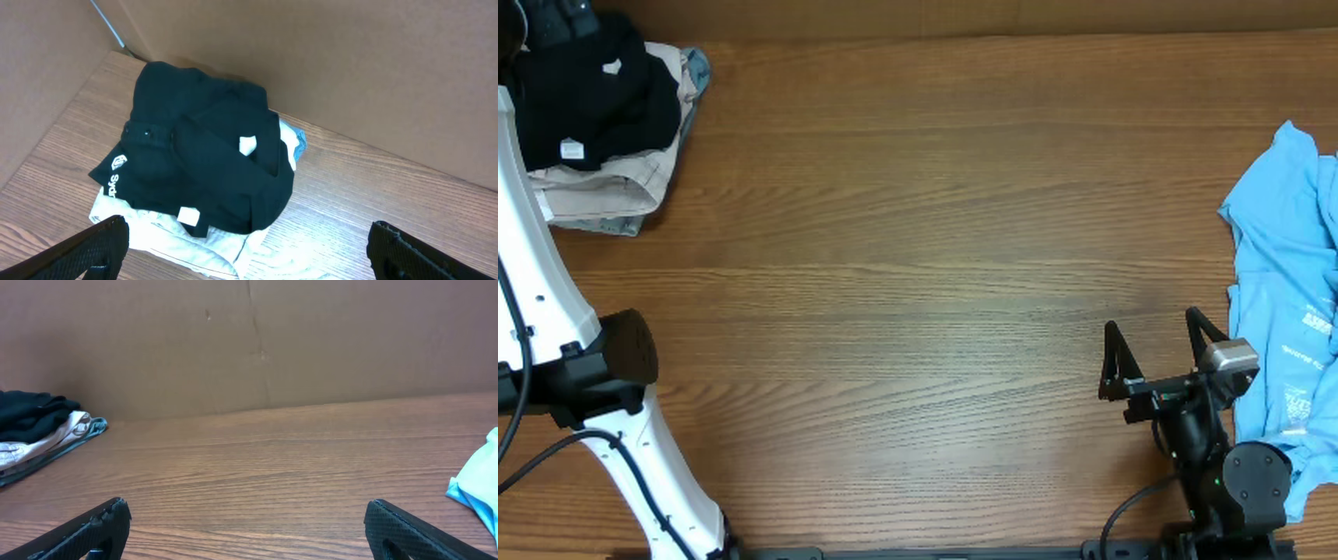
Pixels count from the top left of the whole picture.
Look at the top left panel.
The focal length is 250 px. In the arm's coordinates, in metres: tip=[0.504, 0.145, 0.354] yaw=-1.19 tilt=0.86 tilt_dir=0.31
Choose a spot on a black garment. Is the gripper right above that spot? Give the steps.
Black garment: pixel (202, 155)
Where the gripper would land: (231, 242)
Error right in the image ≈ -0.041 m
Error up in the image ≈ 0.102 m
Image right, in the arm's axes = (cos(yaw), sin(yaw)) = (cos(-1.19), sin(-1.19)) = (0.372, -0.928)
Image up, in the arm's axes = (-sin(yaw), cos(yaw)) = (0.928, 0.372)
Move = error right · image right + error up · image up = -0.041 · (0.372, -0.928) + 0.102 · (0.928, 0.372) = (0.079, 0.076) m
Goal = tip + move = (0.504, 0.145) + (0.079, 0.076) = (0.583, 0.221) m
Distance to move = √(0.079² + 0.076²) = 0.110 m
Lined up (within 0.02 m)? 0.110 ≥ 0.02, so no
